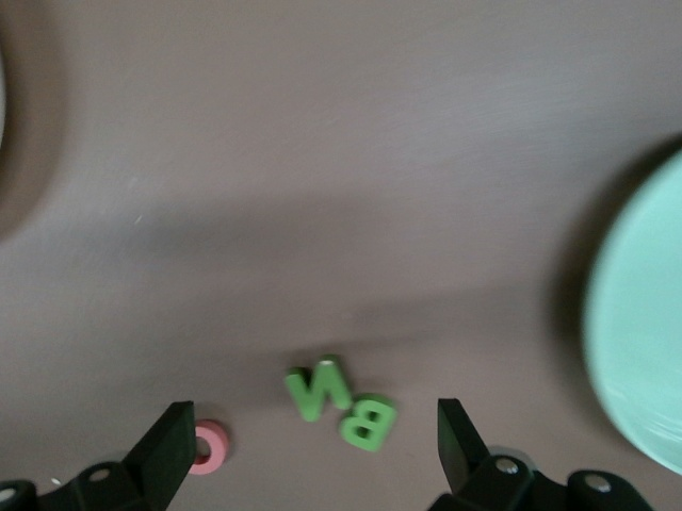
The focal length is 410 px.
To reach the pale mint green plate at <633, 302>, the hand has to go right.
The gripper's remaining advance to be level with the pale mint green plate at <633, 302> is sixty-one millimetres.
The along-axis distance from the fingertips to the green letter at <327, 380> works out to sixty-six millimetres.
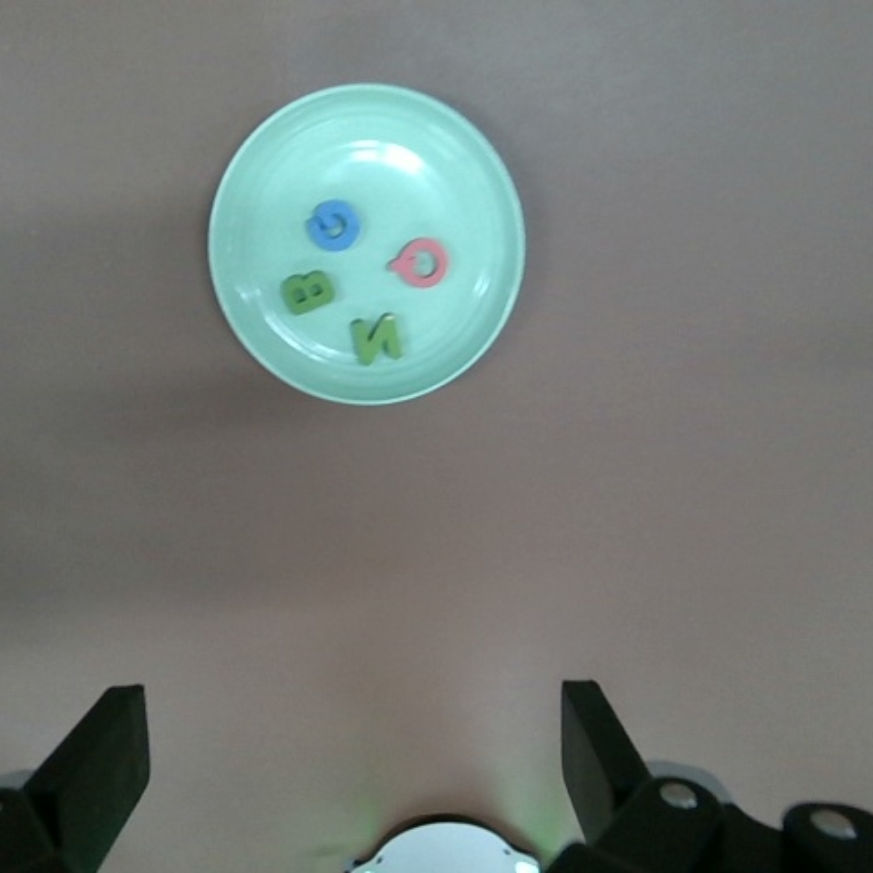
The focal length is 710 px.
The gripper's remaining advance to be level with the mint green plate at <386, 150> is three hundred one millimetres.
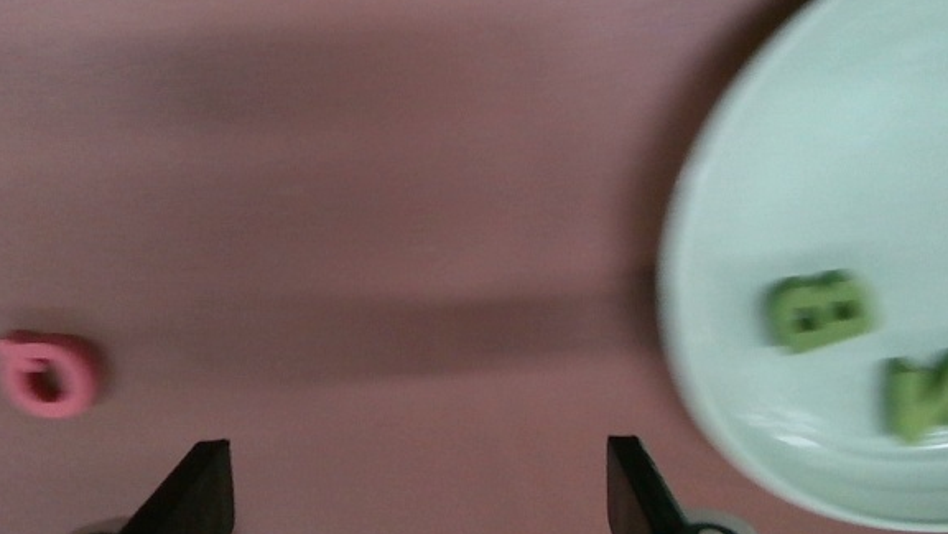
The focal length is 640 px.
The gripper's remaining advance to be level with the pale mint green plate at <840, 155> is forty-four millimetres.
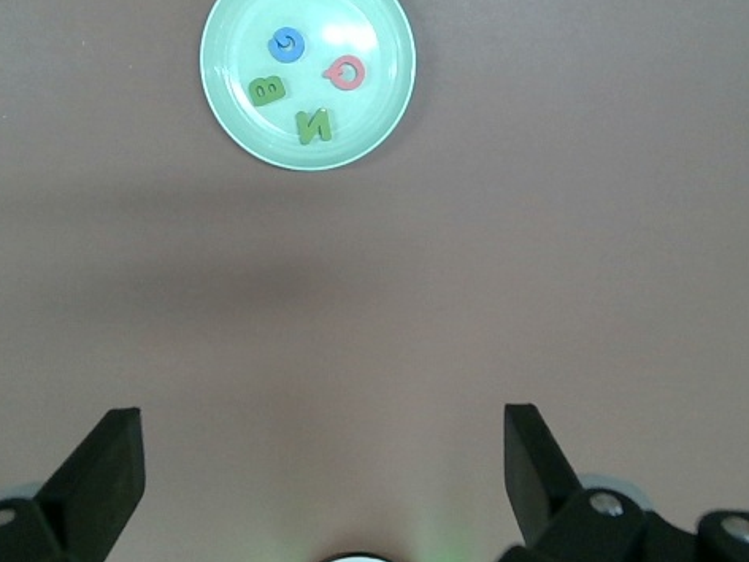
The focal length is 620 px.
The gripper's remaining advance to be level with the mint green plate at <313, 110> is four hundred forty millimetres.
